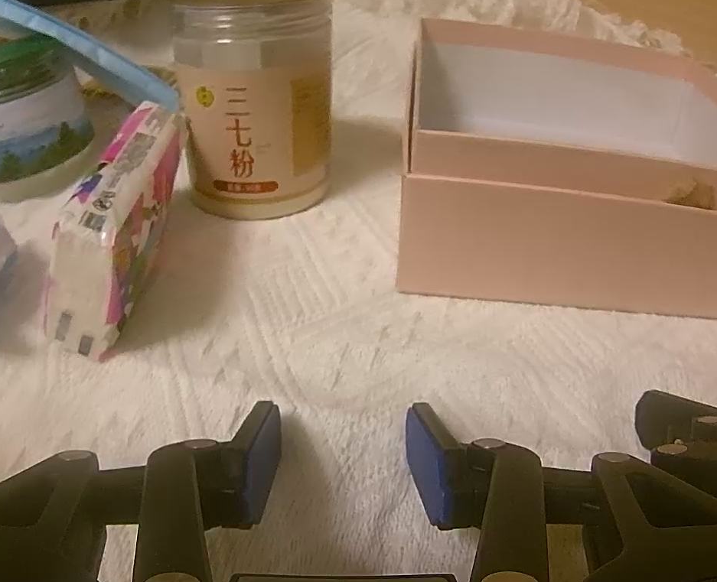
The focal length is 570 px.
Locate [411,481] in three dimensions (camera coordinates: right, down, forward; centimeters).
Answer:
(1.5, 5.4, 15.7)

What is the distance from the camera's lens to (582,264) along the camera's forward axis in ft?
0.683

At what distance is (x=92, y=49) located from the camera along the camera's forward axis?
279 millimetres

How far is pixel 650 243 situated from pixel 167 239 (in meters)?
0.207

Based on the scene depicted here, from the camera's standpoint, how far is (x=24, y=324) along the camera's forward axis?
0.202 meters

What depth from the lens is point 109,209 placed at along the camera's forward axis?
6.77 inches

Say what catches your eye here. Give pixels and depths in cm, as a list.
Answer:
- white woven cloth (308,329): 20.8 cm
- colourful cartoon-printed tissue pack (117,229): 16.8 cm

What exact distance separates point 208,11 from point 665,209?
7.86 inches

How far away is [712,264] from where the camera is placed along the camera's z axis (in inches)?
7.86

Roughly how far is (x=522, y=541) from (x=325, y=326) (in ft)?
0.468

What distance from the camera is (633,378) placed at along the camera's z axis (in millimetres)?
189

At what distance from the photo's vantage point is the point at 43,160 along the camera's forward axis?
27.0cm

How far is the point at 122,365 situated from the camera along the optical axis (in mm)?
188

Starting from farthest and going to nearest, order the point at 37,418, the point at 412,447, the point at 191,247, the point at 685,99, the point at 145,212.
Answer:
the point at 685,99 > the point at 191,247 > the point at 145,212 > the point at 37,418 > the point at 412,447

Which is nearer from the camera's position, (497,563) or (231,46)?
(497,563)

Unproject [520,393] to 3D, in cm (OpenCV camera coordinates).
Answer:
(5.5, 3.4, 18.5)

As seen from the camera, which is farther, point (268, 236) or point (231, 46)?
point (268, 236)

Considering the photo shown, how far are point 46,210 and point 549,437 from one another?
0.263 metres
